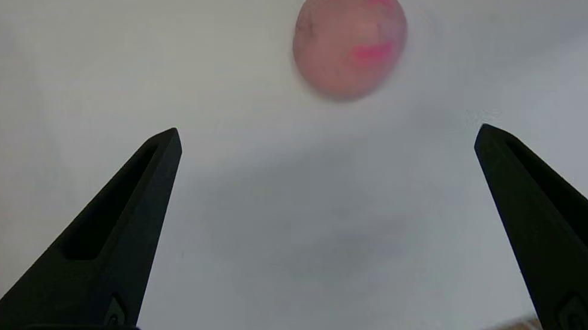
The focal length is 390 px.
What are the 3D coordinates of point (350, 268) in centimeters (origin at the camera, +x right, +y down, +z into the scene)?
(4.2, 7.8, 29.7)

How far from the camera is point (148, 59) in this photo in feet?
0.809

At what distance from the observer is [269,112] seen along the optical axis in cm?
27.3

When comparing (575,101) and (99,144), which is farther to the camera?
(575,101)

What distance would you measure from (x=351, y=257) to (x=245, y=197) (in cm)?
9.5

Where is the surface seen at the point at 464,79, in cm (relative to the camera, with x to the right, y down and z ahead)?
(13.9, -7.0, 32.2)

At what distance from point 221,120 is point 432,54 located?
176 millimetres

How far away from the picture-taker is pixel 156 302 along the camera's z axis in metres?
0.253

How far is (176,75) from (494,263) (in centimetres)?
30.0

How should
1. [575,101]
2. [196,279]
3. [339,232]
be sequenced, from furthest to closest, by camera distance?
1. [575,101]
2. [339,232]
3. [196,279]

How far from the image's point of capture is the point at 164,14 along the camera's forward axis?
9.78 inches

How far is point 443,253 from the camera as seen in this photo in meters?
0.321

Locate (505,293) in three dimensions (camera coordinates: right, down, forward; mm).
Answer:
(183, 111, 341)

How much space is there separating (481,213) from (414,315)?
0.332ft

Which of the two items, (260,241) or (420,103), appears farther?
(420,103)

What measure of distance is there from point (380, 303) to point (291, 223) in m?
0.099

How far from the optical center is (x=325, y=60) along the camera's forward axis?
0.282 meters

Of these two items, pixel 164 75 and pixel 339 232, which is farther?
pixel 339 232

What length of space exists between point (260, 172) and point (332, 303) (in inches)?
4.49

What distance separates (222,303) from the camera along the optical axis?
26.8 centimetres

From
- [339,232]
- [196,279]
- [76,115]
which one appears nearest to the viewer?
[76,115]

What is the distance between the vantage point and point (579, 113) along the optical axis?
1.143ft

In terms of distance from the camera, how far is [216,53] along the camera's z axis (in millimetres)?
260
